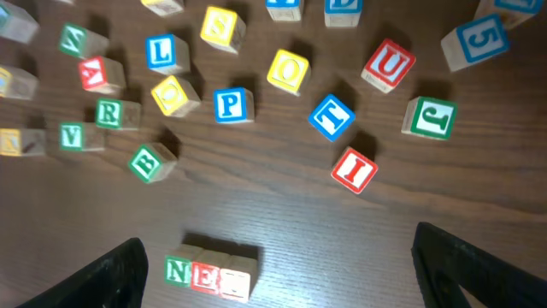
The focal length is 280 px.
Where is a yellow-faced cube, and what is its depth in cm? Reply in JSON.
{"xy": [289, 72], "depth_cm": 24.2}
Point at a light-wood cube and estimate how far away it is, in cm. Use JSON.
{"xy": [225, 28], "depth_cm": 25.1}
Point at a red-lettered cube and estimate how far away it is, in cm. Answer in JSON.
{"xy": [355, 169], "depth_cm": 23.5}
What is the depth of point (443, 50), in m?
0.240
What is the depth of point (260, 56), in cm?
27.6
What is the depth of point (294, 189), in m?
0.278
